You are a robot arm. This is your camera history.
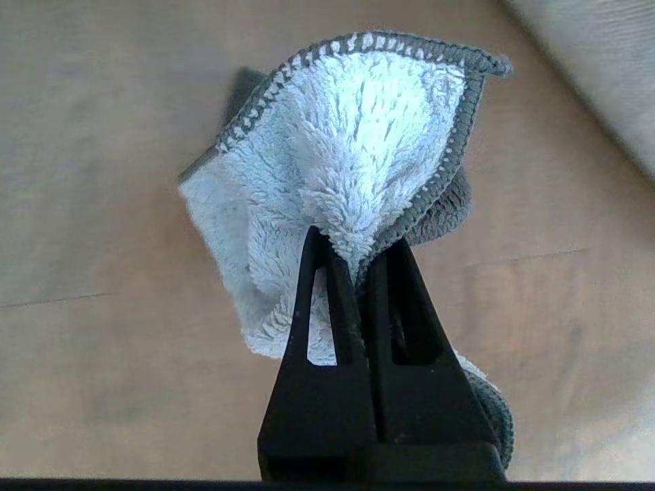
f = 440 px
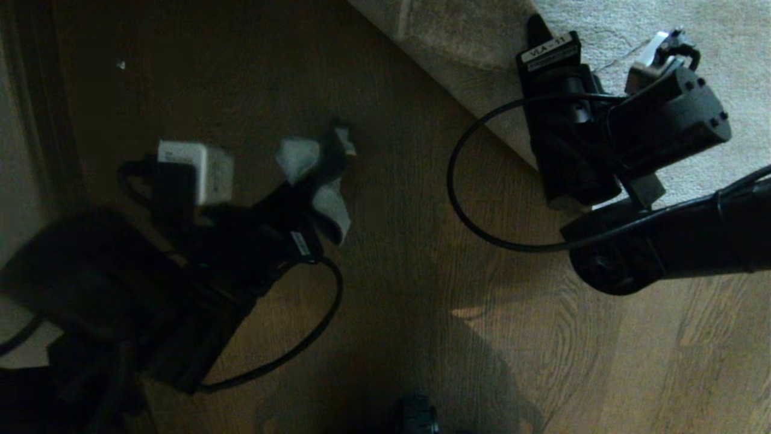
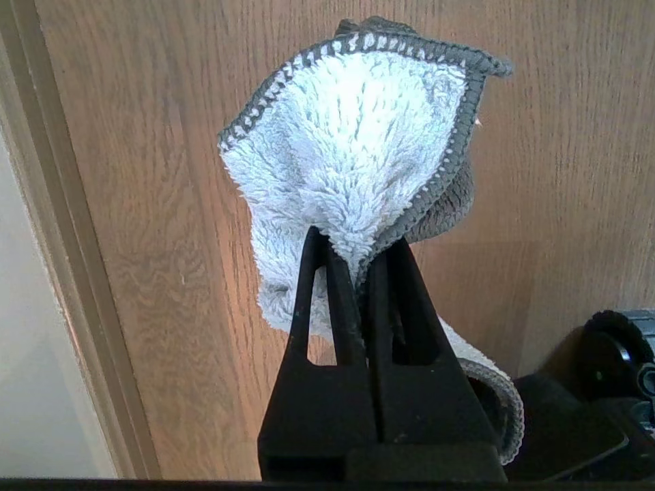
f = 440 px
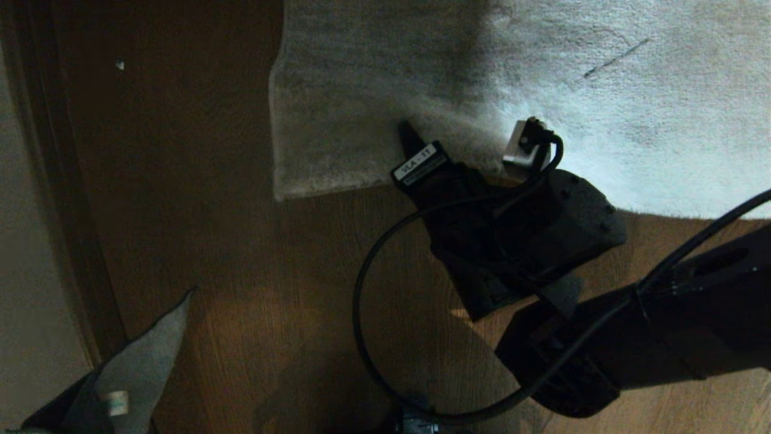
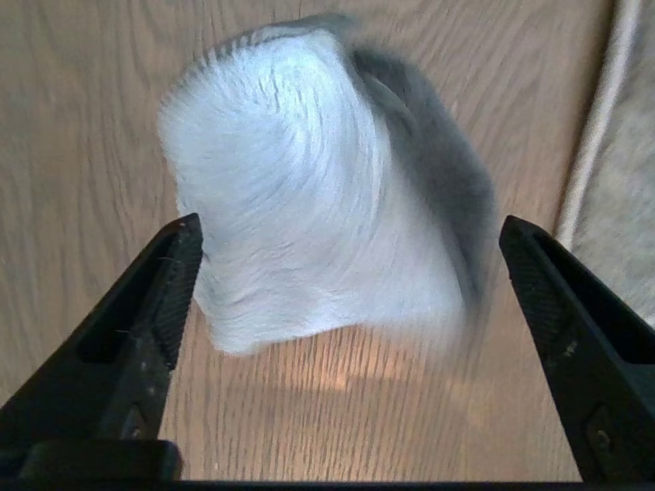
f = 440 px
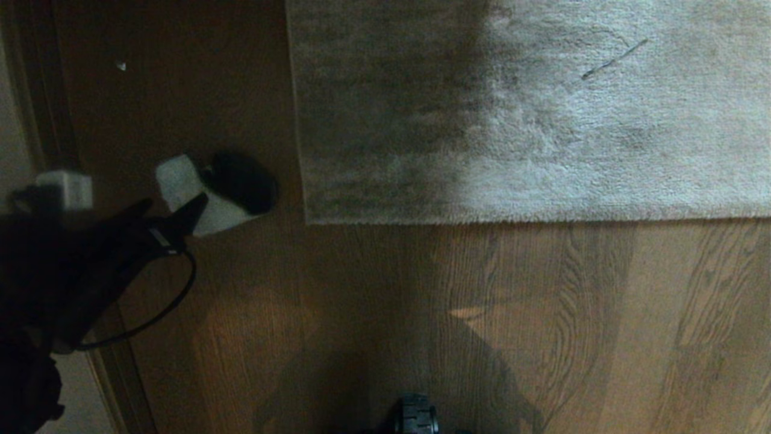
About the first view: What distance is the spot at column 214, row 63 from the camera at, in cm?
I'd estimate 27.5 centimeters.
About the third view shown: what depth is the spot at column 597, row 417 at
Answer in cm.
I'd say 37.2 centimeters.
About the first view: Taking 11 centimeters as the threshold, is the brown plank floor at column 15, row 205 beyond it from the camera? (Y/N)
Y.
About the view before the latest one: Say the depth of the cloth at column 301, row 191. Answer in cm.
That's 22.6 centimeters.
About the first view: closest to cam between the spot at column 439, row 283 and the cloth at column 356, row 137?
Looks like the cloth at column 356, row 137.
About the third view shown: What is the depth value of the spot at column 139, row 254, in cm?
About 49.5 centimeters from the camera.
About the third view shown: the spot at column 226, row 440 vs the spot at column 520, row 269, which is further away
The spot at column 226, row 440 is more distant.
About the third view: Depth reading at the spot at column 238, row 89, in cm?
That's 43.4 centimeters.
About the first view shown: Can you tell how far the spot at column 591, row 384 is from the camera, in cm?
I'd estimate 40.4 centimeters.
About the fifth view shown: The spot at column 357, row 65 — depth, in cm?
Roughly 21.6 centimeters.
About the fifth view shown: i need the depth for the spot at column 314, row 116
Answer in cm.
21.6 centimeters from the camera.
